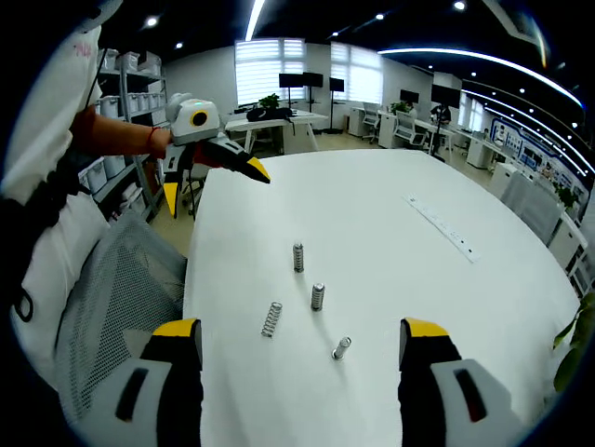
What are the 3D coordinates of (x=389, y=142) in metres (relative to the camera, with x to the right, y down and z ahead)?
(1.735, -1.749, 3.317)

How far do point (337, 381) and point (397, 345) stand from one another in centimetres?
9.7

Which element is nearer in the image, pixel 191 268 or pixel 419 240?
pixel 191 268

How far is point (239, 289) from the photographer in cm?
30.3

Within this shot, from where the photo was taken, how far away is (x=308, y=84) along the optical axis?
3499 mm

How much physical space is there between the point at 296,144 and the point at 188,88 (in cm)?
305.0

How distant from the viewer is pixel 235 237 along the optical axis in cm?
40.2

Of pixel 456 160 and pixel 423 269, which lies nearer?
pixel 423 269

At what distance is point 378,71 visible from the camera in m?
3.692

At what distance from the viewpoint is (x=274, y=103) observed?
2568mm

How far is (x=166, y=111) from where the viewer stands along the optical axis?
0.203 m

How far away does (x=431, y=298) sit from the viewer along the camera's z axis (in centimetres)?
26.7

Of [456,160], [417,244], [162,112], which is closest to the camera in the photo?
[417,244]

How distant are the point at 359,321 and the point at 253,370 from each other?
0.162 metres

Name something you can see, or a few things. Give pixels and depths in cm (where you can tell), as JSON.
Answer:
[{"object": "bare pin", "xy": [342, 348], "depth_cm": 18.5}, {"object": "mesh chair", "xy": [121, 297]}]

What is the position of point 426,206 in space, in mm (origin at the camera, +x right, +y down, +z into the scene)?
(370, -72, 493)

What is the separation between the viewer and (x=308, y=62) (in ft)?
10.979

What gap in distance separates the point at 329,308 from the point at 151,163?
2.666 m
